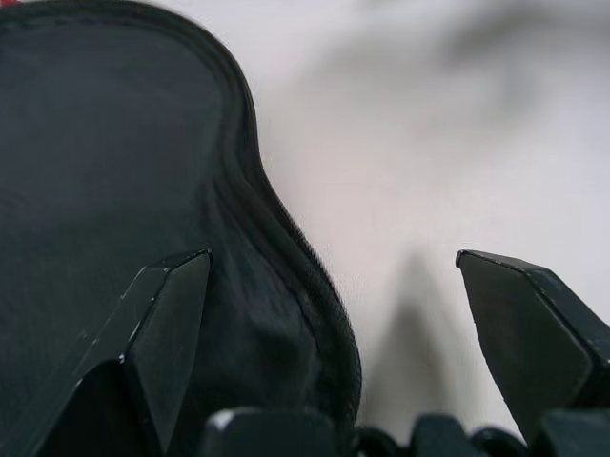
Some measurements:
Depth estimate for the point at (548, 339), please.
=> 0.067 meters
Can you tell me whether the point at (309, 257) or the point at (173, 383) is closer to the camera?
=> The point at (173, 383)
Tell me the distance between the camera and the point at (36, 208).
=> 0.123 meters
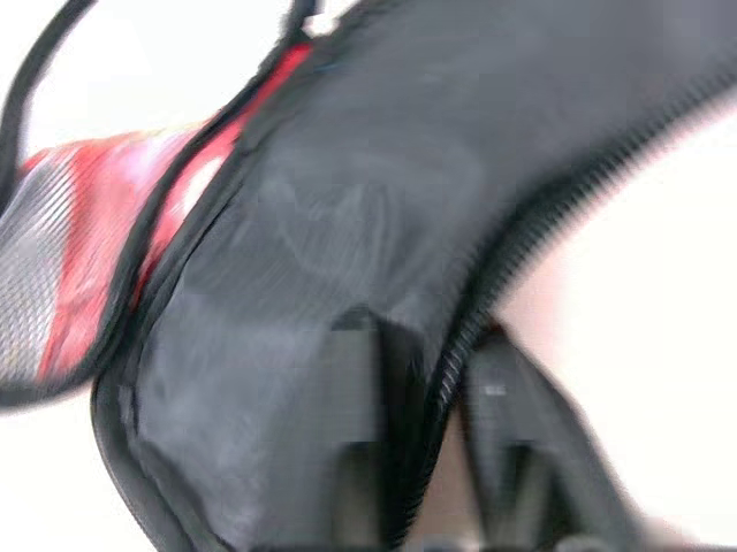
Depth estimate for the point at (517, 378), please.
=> 0.068 meters
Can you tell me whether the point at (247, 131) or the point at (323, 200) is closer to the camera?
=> The point at (323, 200)
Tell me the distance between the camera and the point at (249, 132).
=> 0.154 meters
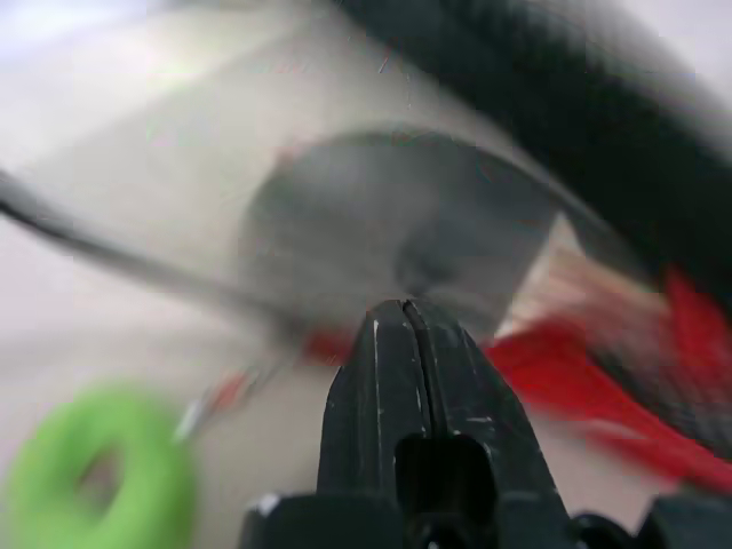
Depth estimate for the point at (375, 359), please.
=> 0.070 meters
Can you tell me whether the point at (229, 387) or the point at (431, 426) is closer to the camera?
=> The point at (431, 426)
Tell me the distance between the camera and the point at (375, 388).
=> 0.066 meters
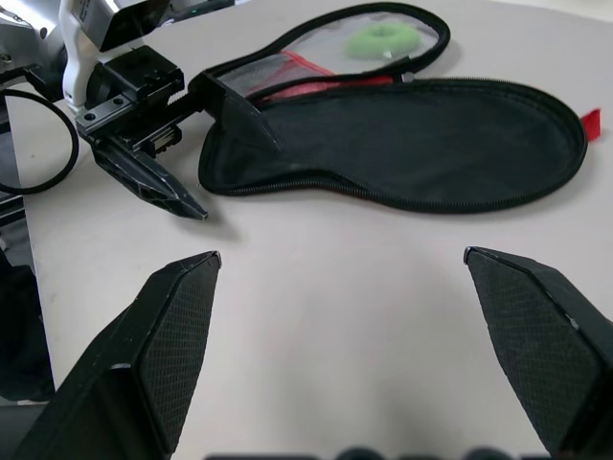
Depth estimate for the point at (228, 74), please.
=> 0.405 meters
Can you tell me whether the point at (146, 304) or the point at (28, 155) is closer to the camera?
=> The point at (146, 304)
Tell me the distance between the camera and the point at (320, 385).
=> 0.165 meters
